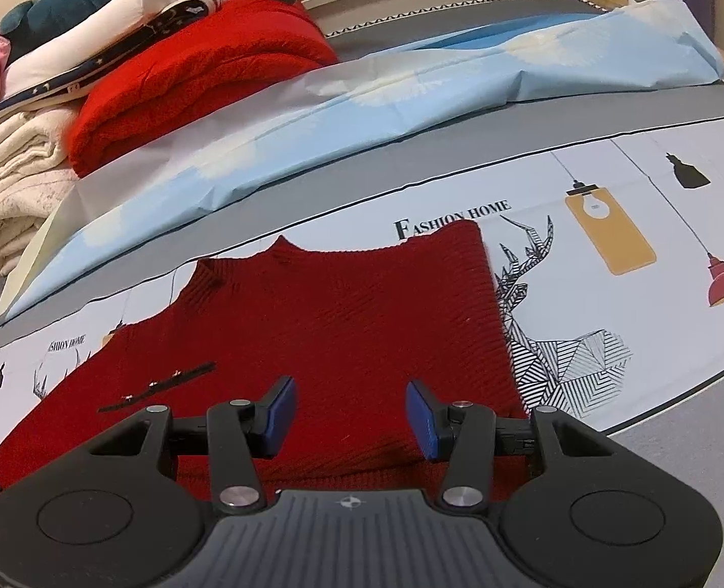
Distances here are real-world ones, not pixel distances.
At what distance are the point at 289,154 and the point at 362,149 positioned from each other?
113mm

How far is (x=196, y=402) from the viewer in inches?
12.56

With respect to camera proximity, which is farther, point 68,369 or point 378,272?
point 68,369

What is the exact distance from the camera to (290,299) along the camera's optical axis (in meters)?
0.364

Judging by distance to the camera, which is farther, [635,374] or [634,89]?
[634,89]

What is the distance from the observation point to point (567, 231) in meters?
0.329

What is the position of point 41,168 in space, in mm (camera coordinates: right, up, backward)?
(-729, 291, -599)

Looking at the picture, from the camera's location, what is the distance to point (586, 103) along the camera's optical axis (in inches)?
17.17

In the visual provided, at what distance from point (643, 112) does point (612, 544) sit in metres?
0.605

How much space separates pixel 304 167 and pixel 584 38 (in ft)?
1.833

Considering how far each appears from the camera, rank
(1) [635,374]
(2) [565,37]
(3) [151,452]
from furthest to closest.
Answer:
(2) [565,37], (1) [635,374], (3) [151,452]

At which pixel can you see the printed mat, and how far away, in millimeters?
[635, 201], 322 millimeters

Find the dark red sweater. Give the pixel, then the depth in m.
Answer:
(340,322), 0.331 m

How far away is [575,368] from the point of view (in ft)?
0.839

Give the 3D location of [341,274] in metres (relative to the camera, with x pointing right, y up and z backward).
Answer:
(-0.019, 0.018, -0.361)

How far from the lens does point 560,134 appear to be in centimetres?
41.2

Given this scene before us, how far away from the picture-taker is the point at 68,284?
58.3 cm

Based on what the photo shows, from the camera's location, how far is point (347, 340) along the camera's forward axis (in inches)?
12.52

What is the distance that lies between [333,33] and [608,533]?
3.912 ft
